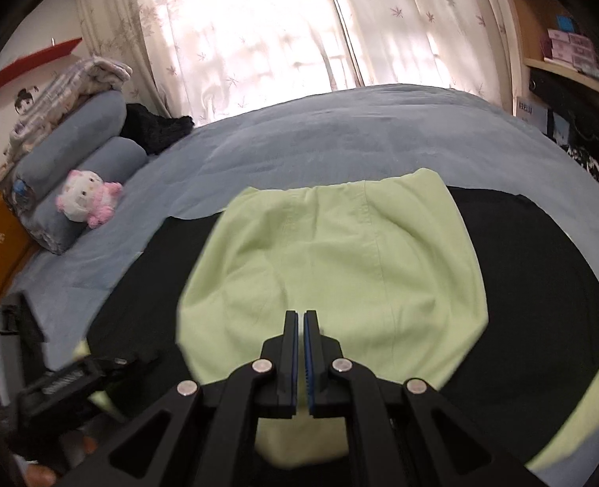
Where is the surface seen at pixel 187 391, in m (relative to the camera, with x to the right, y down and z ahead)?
(-0.035, 0.046, 0.059)

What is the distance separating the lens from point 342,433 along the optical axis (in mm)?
94

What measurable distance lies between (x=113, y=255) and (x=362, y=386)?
496mm

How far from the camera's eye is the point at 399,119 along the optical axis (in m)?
0.492

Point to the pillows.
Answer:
(77, 140)

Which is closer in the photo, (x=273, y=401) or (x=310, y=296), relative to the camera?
(x=273, y=401)

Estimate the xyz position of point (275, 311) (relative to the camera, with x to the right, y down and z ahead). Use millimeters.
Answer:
(-17, 47, 162)

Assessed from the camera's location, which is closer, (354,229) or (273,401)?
(273,401)

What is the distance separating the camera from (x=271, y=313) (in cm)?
16.1

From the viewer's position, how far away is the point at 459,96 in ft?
2.033

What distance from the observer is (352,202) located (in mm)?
250

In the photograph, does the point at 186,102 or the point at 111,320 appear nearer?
the point at 111,320

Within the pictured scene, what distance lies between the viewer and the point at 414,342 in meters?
0.125

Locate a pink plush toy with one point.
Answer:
(87,202)

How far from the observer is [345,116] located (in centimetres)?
56.1

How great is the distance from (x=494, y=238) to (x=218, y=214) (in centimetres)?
34.0

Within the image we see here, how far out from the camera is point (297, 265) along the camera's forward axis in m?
0.209

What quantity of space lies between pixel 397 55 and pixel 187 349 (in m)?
1.257

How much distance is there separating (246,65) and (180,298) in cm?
120.6
